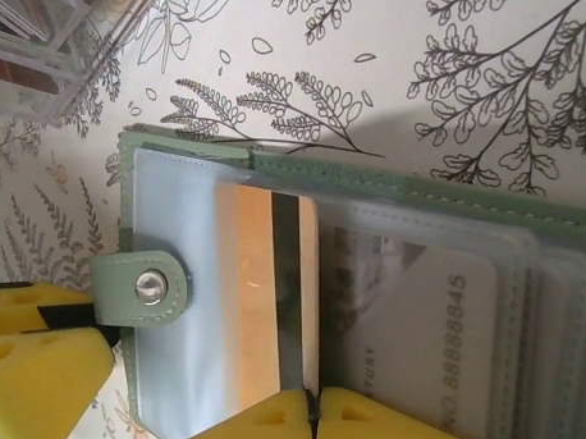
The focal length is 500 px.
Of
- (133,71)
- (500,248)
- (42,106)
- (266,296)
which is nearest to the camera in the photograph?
(500,248)

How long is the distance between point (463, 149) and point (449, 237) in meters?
0.02

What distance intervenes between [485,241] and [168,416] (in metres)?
0.12

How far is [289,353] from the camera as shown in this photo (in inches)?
4.07

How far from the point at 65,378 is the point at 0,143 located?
5.75 inches

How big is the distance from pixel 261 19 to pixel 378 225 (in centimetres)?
5.8

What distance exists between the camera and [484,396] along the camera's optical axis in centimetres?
7.9

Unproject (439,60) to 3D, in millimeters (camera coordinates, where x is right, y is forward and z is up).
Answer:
(27, 90, 29)

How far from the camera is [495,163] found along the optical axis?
0.283 feet

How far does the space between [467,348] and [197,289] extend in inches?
3.12

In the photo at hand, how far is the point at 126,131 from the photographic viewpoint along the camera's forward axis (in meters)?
0.16

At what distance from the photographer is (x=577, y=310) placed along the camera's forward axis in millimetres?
71

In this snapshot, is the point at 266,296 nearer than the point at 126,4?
Yes

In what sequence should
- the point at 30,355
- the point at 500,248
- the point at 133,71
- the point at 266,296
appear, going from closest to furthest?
the point at 500,248
the point at 266,296
the point at 30,355
the point at 133,71

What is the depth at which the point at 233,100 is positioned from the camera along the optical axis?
12.8cm

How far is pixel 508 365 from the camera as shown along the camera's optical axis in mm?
77

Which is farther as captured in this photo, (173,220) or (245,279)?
(173,220)

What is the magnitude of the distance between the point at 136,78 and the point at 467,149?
0.352 ft

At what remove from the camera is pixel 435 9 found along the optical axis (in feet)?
0.29

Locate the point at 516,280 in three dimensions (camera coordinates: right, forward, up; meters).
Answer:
(0.034, 0.076, -0.009)

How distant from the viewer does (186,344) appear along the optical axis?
0.481 ft

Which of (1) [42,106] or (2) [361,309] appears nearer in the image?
(2) [361,309]

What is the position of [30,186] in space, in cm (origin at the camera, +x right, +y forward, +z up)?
(-11.6, 22.2, 1.5)
